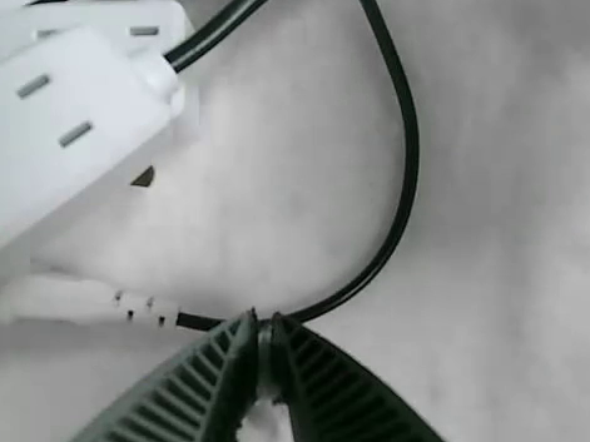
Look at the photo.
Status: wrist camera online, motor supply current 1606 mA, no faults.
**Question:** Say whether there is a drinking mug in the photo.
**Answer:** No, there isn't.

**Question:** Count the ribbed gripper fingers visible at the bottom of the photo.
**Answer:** There are two ribbed gripper fingers.

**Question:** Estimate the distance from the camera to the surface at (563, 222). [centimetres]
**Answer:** 14.0 centimeters.

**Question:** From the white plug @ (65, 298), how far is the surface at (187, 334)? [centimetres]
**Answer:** 2.9 centimeters.

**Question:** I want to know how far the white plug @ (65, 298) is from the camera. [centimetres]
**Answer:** 13.1 centimeters.

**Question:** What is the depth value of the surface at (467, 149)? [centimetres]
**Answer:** 14.1 centimeters.

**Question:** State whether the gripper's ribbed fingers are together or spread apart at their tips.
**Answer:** Together at the tips.

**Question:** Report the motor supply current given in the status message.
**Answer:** The motor supply current is 1606 mA.

